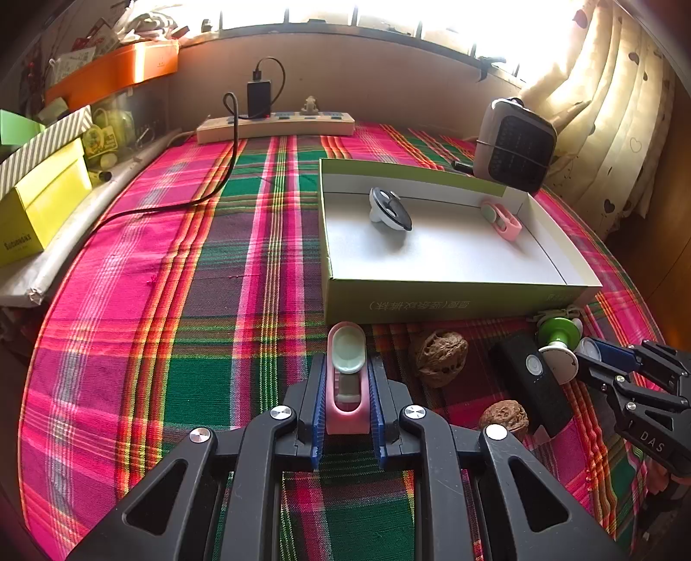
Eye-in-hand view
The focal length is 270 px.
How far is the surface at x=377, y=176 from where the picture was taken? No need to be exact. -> 22 cm
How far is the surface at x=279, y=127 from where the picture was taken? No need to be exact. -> 34 cm
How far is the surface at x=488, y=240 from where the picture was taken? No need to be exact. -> 22 cm
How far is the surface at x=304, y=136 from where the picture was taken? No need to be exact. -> 35 cm
